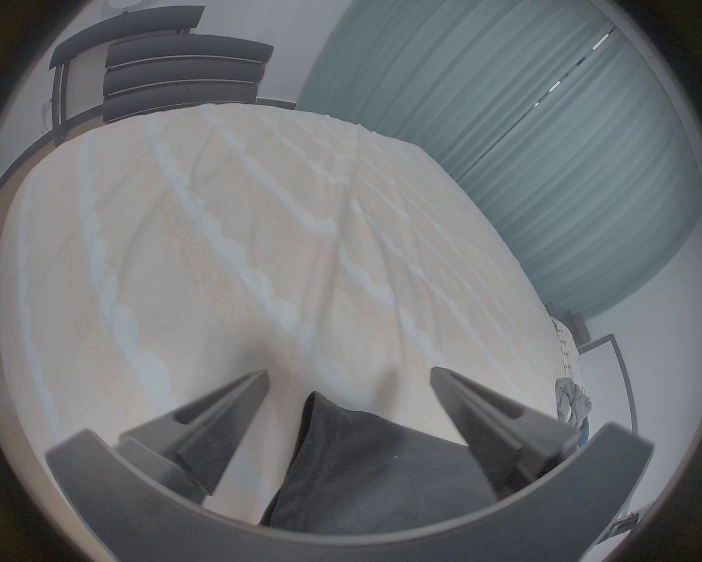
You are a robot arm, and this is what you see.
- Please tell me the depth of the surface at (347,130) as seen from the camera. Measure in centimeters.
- 37.7 centimeters.
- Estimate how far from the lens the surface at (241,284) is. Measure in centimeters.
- 10.8 centimeters.
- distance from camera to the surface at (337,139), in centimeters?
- 30.9 centimeters.
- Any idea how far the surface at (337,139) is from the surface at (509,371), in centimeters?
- 50.9 centimeters.
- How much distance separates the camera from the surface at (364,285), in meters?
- 0.158 meters.
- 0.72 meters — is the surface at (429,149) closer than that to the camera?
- Nope.
